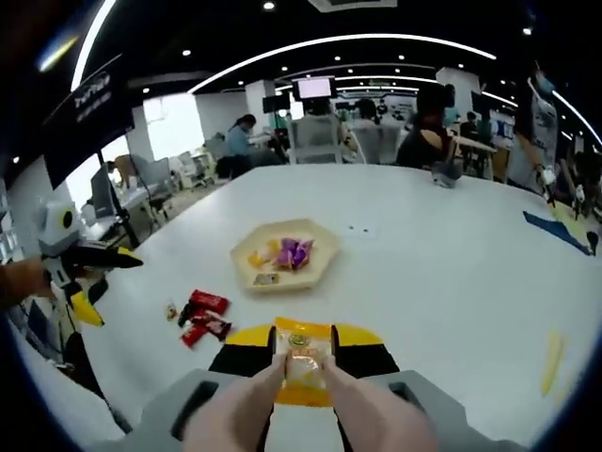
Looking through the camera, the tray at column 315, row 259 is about 37.4 cm away.
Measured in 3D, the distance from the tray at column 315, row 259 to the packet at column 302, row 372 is 28.5 cm.
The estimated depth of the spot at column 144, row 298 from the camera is 32.6 cm.
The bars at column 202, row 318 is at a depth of 27.1 cm.
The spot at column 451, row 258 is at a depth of 31.7 cm.
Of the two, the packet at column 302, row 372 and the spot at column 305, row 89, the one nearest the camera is the packet at column 302, row 372.
